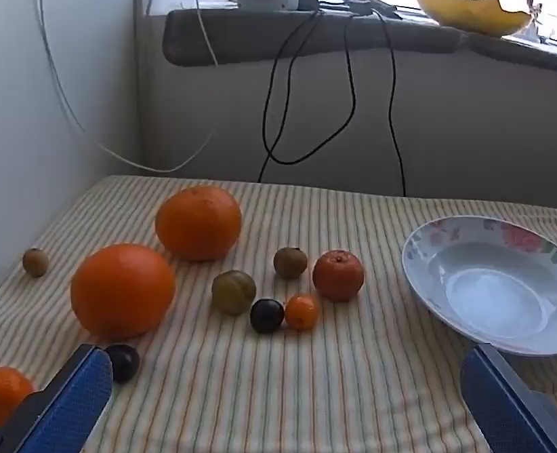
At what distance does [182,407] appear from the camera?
22.8 cm

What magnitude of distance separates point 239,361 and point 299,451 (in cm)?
7.6

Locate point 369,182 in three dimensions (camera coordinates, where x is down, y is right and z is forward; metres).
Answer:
(-0.068, 0.139, 0.620)

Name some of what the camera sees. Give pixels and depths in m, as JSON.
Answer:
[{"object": "dark plum", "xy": [267, 314], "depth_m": 0.286}, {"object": "small tangerine", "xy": [3, 392], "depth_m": 0.188}, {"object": "small brown fruit", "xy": [35, 262], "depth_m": 0.321}, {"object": "greenish plum", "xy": [233, 292], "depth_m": 0.296}, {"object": "small orange fruit", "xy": [301, 311], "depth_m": 0.285}]

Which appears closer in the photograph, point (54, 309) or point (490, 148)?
point (54, 309)

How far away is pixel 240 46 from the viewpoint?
1.778 ft

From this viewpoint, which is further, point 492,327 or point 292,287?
point 292,287

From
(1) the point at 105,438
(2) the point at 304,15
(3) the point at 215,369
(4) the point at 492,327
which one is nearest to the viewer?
(1) the point at 105,438

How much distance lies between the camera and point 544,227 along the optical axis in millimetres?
422

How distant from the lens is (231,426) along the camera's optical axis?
8.57 inches

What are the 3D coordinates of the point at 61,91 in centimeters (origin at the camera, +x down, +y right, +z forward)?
(-14.8, -24.0, 39.5)

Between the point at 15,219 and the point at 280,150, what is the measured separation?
378mm

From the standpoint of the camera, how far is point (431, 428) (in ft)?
0.700

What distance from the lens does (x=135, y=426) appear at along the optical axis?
0.210m

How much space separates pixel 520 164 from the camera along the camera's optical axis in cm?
57.6

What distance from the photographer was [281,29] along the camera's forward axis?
52.8cm

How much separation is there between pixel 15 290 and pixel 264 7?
1.643 feet

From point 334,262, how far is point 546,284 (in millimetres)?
199
